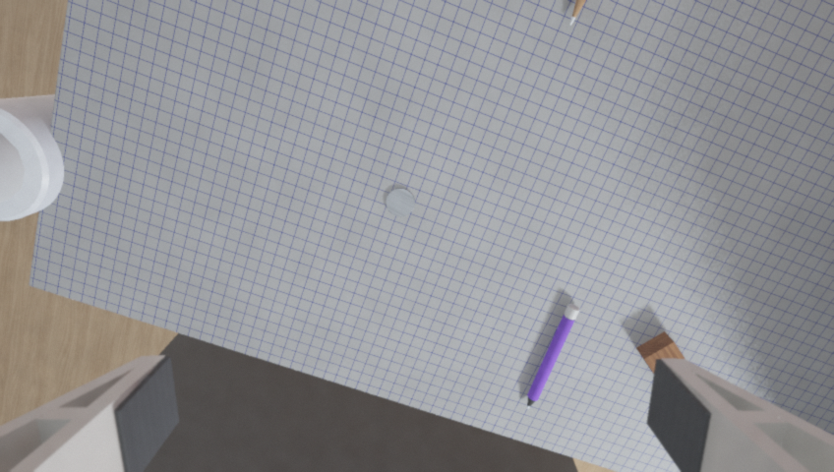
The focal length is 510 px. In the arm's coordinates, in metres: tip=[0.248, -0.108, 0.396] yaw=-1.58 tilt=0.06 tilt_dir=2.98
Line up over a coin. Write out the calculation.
Coin: pixel (400, 202)
Spot straight below the gripper: (418, 157)
Offset right in the image ≈ -0.014 m
Offset up in the image ≈ -0.036 m
Image right, in the arm's axes = (cos(yaw), sin(yaw)) = (cos(-1.58), sin(-1.58)) = (-0.009, -1.000)
Image up, in the arm's axes = (-sin(yaw), cos(yaw)) = (1.000, -0.009)
Move = offset right × image right + offset up × image up = -0.014 × (-0.009, -1.000) + (-0.036) × (1.000, -0.009) = (-0.036, 0.014) m
Goal = tip + move = (0.248, -0.108) + (-0.036, 0.014) = (0.212, -0.094) m
Length of the move = √((-0.036)² + 0.014²) = 0.039 m
Lined up before the move (within 0.02 m)? 0.039 ≥ 0.02, so no
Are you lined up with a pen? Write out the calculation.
Pen: pixel (552, 353)
Spot straight below the gripper: (418, 157)
Offset right in the image ≈ 0.117 m
Offset up in the image ≈ -0.169 m
Image right, in the arm's axes = (cos(yaw), sin(yaw)) = (cos(-1.58), sin(-1.58)) = (-0.009, -1.000)
Image up, in the arm's axes = (-sin(yaw), cos(yaw)) = (1.000, -0.009)
Move = offset right × image right + offset up × image up = 0.117 × (-0.009, -1.000) + (-0.169) × (1.000, -0.009) = (-0.170, -0.115) m
Goal = tip + move = (0.248, -0.108) + (-0.170, -0.115) = (0.078, -0.223) m
Length of the move = √((-0.170)² + (-0.115)²) = 0.205 m
Lined up (within 0.02 m)? 0.205 ≥ 0.02, so no
